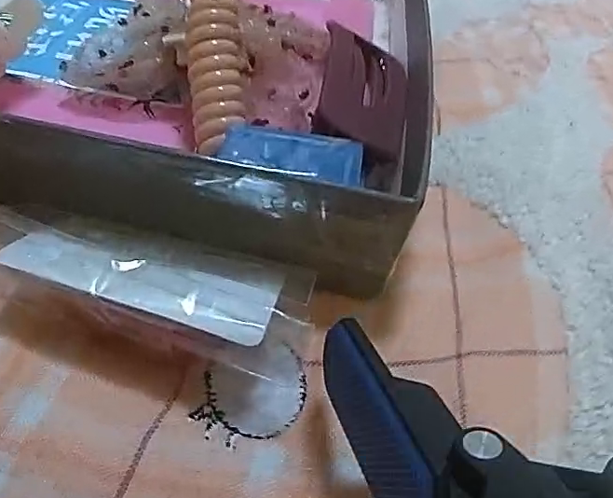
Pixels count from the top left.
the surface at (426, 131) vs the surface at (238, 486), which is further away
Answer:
the surface at (426, 131)
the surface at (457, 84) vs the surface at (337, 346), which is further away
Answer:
the surface at (457, 84)
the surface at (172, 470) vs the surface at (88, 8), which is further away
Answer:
the surface at (88, 8)
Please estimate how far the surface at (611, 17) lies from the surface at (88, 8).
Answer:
approximately 35.7cm
